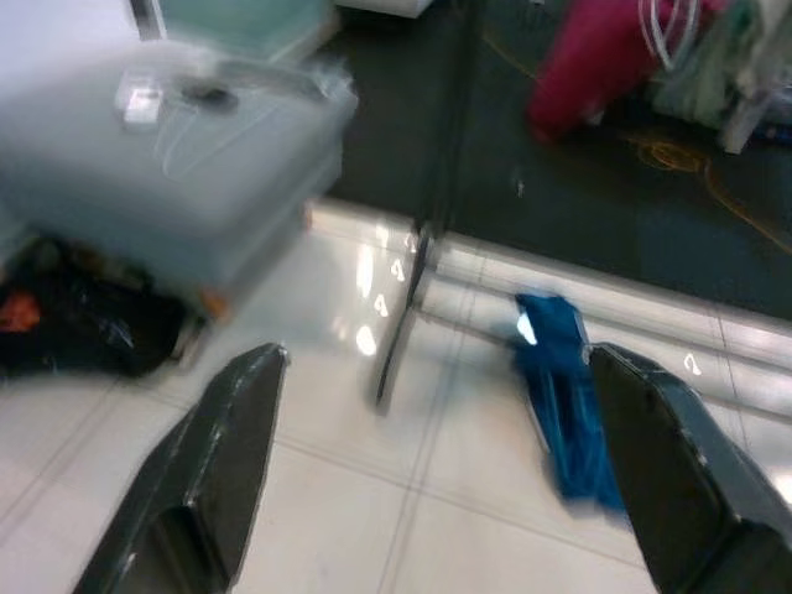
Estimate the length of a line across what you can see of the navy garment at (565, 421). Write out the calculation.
Physical size ≈ 35.6 cm
Opposite edges: (536, 295), (584, 498)
Apparent size = √((584 - 536)² + (498 - 295)²) = 209 px
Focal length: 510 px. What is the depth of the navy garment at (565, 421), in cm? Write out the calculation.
Depth = focal length × physical size / apparent size = 510 × 35.6 / 209 = 86.9 cm
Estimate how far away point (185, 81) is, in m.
0.971
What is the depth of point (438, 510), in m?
0.816
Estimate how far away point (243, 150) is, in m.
0.837
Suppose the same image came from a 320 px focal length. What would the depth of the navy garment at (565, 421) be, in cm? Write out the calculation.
Depth = focal length × physical size / apparent size = 320 × 35.6 / 209 = 54.5 cm
